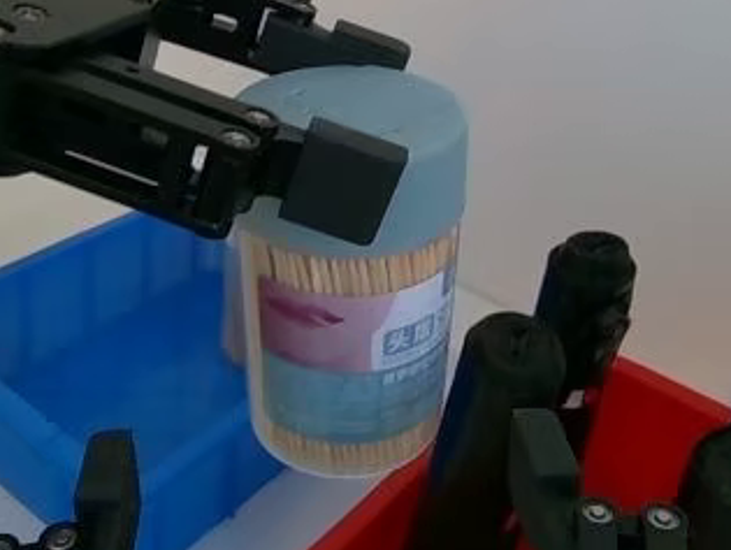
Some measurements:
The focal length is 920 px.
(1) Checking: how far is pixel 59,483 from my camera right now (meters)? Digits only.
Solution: 0.41
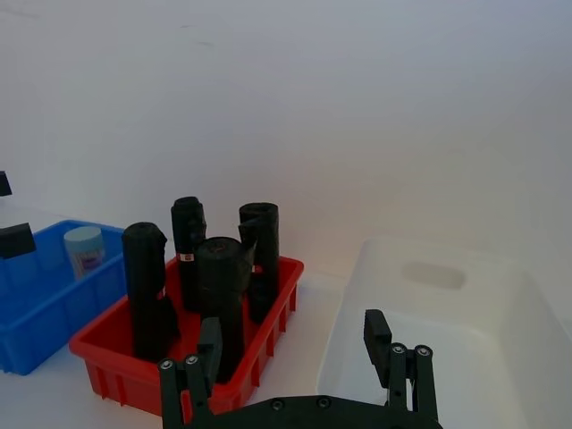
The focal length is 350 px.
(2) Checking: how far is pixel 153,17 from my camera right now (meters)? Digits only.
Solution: 0.54
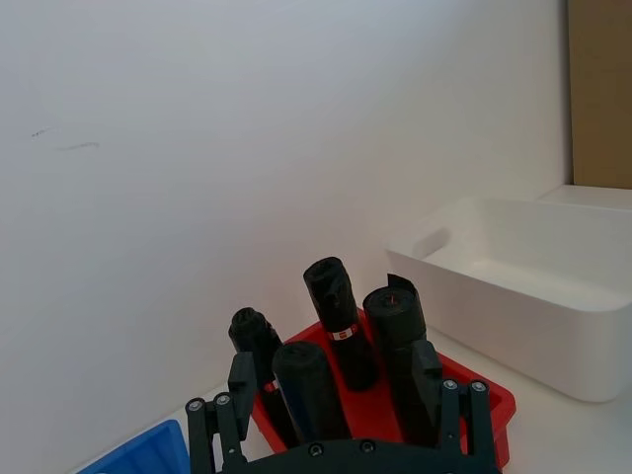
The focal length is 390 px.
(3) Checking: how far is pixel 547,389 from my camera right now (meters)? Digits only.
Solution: 0.39
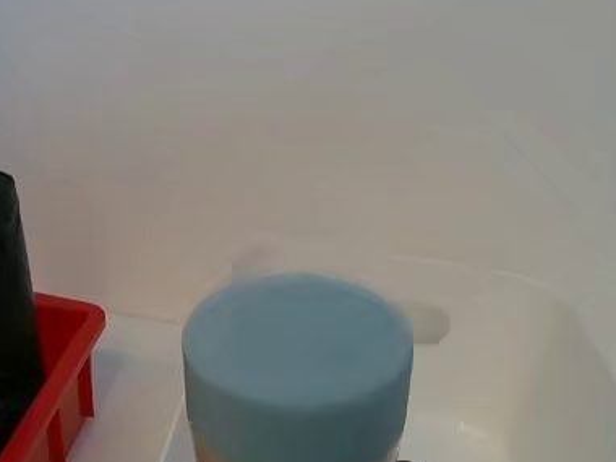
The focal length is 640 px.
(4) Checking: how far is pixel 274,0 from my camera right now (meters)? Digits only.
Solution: 0.39
